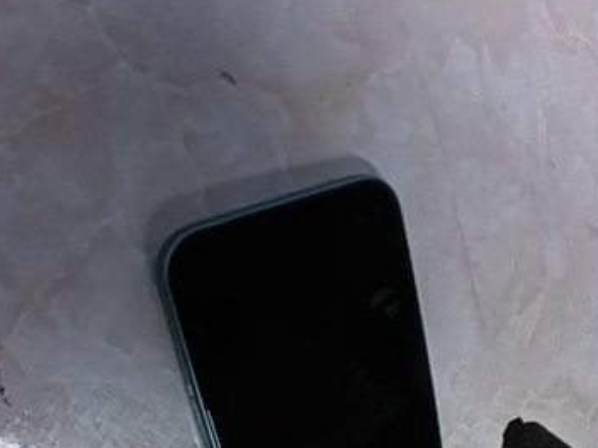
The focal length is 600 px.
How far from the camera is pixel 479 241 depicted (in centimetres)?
19.5

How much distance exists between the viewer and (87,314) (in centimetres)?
14.0

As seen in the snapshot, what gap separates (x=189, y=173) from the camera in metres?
0.15

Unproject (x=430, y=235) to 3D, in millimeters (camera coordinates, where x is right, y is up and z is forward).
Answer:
(41, -4, 185)

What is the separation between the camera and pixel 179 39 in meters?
0.14

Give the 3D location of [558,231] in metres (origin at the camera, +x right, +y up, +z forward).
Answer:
(0.099, -0.004, 0.215)

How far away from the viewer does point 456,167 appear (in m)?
0.19

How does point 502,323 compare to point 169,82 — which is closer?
point 169,82

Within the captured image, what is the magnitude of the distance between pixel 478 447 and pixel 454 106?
12.2 cm

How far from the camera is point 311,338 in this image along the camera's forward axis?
15.9 cm

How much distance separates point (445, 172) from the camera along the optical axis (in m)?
0.19

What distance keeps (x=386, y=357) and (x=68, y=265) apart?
92 mm

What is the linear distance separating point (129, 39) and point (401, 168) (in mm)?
87

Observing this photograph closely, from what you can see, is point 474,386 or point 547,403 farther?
point 547,403

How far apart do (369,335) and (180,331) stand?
0.179ft

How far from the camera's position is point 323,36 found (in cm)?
16.3

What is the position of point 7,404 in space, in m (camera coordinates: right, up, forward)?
(-0.071, -0.046, 0.132)

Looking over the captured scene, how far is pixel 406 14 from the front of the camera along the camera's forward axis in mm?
176

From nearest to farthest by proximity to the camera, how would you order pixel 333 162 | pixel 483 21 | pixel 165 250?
pixel 165 250 < pixel 333 162 < pixel 483 21

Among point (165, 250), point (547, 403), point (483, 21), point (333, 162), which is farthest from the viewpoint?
point (547, 403)

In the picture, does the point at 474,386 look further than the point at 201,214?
Yes

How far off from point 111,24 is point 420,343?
0.12 metres
